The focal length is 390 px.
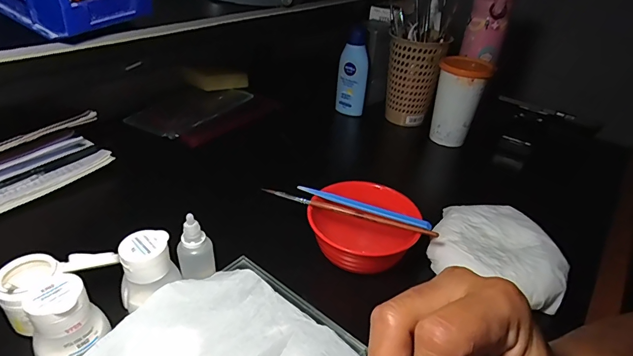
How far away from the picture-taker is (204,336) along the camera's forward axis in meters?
0.30

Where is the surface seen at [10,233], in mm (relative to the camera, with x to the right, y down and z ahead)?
(-320, 58, 412)

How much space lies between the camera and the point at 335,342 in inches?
12.15

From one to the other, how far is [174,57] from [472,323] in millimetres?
666

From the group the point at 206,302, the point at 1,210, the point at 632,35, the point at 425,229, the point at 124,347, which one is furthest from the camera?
the point at 632,35

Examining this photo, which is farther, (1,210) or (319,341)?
(1,210)

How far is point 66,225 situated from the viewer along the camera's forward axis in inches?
17.63

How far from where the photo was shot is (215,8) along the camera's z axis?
0.55 metres

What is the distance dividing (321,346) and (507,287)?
6.73 inches

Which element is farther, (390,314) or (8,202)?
(8,202)

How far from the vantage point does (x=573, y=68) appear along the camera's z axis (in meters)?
0.87

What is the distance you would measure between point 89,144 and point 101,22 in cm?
21.7

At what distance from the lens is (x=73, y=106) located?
0.54 meters

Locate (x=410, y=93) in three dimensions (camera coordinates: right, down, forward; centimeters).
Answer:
(15.2, -13.7, 64.1)

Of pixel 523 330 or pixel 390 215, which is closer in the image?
pixel 523 330

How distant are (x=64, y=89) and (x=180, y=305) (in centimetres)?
38.2

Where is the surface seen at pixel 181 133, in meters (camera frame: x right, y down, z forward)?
(-0.197, -0.066, 0.575)

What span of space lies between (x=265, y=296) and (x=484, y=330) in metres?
0.21

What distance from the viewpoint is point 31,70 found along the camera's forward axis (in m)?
0.51

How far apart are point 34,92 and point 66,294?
36.4cm

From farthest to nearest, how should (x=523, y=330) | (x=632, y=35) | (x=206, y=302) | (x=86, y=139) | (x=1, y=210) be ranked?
(x=632, y=35) > (x=86, y=139) > (x=1, y=210) > (x=206, y=302) > (x=523, y=330)

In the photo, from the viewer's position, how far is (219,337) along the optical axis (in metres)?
0.31

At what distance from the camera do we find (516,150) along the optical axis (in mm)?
604
